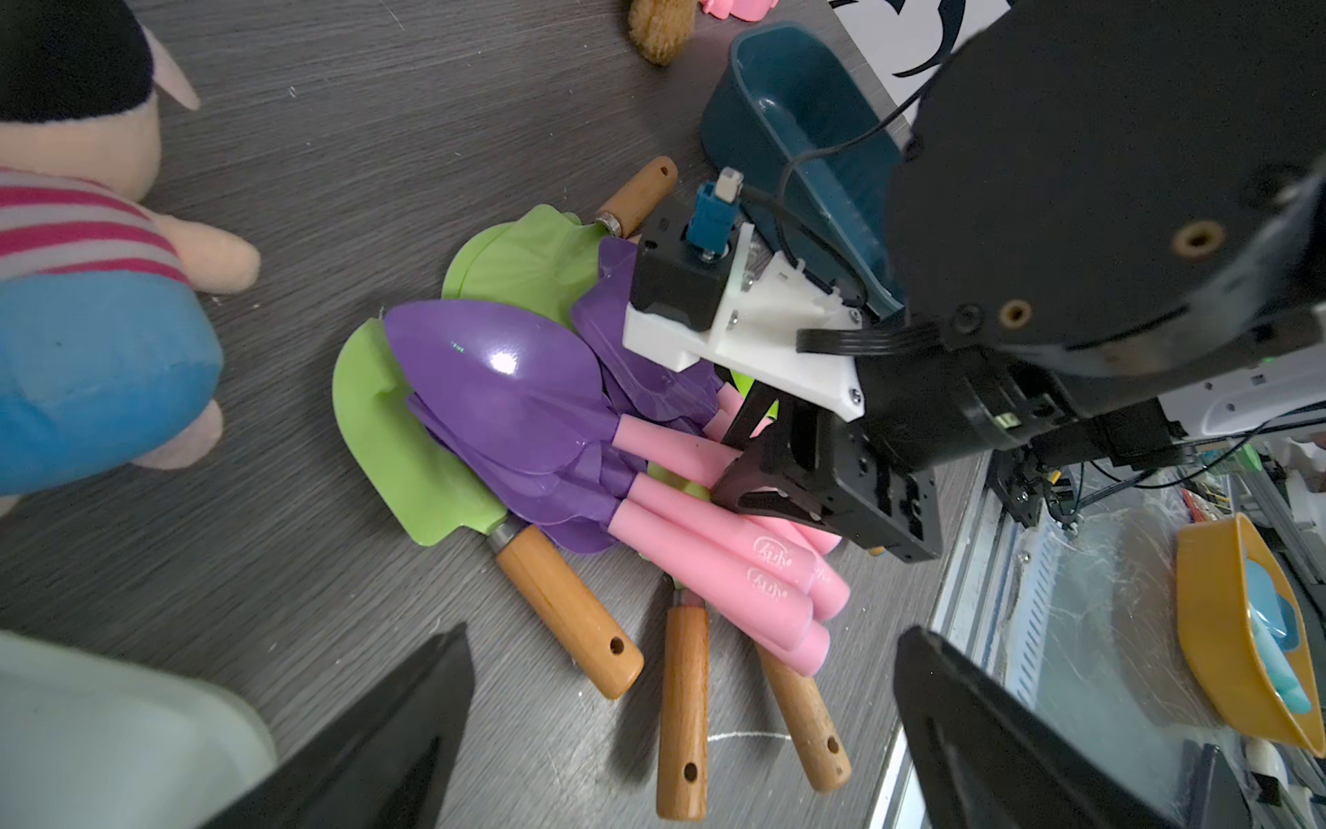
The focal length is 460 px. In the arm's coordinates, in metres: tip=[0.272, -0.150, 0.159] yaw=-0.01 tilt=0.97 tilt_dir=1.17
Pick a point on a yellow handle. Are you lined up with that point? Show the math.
Yellow handle: pixel (532, 562)
Where the gripper would land if lowered vertically: (523, 631)
Gap right in the picture ≈ -0.005 m
Gap up in the picture ≈ 0.026 m
Picture right, in the arm's axes = (cos(yaw), sin(yaw)) = (cos(-0.01), sin(-0.01)) = (1.000, -0.010)
Picture up, in the arm's axes = (-sin(yaw), cos(yaw)) = (0.010, 1.000)
Move = gap right × picture right + gap up × picture up = -0.005 × (1.000, -0.010) + 0.026 × (0.010, 1.000) = (-0.005, 0.026) m
Target = tip + move = (0.272, -0.150) + (-0.005, 0.026) = (0.267, -0.124) m
Length of the move = √((-0.005)² + 0.026²) = 0.026 m
Lined up (within 0.02 m)? 0.026 ≥ 0.02, so no
